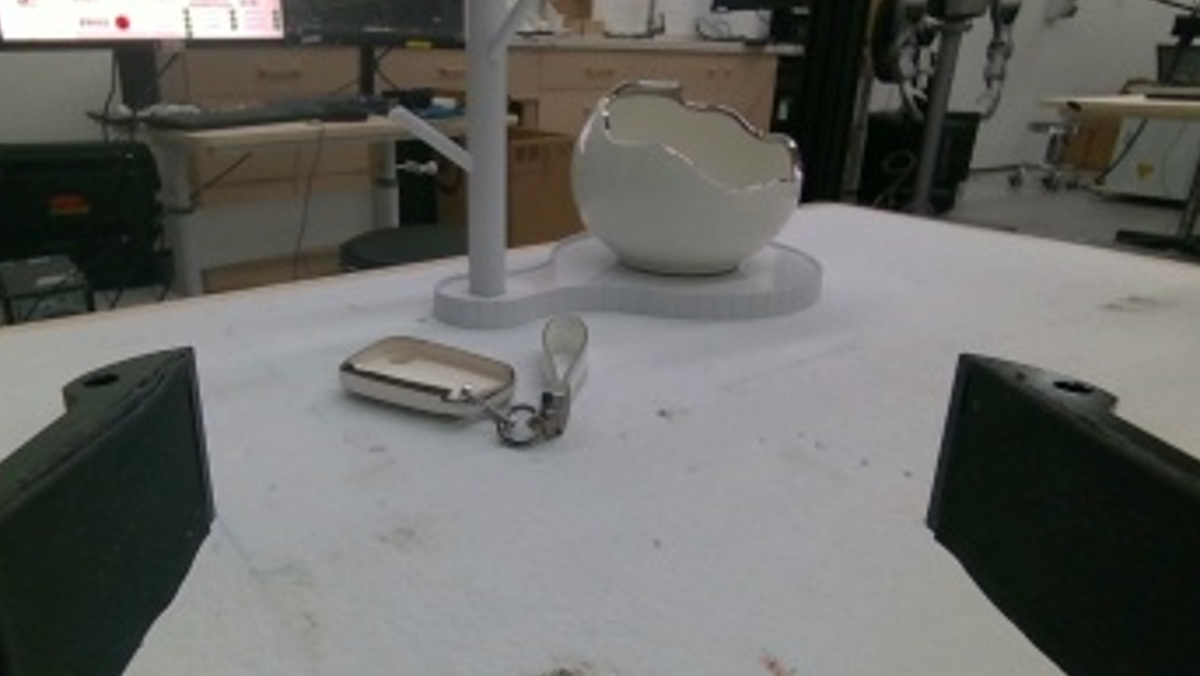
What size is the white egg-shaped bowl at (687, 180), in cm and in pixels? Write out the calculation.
True span ~ 12.7 cm
Opposite edges: (578, 139), (777, 234)
Span in pixels = sqrt((777 - 578)**2 + (234 - 139)**2) = 221 px
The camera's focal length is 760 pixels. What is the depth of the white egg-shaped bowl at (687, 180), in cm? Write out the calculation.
Distance from the camera = focal length * true span / span in pixels = 760 * 12.7 / 221 = 43.7 cm
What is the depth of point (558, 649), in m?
0.183
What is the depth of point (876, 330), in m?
0.406
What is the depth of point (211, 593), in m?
0.201
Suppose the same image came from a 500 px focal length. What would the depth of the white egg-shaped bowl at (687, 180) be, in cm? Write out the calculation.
Distance from the camera = focal length * true span / span in pixels = 500 * 12.7 / 221 = 28.7 cm
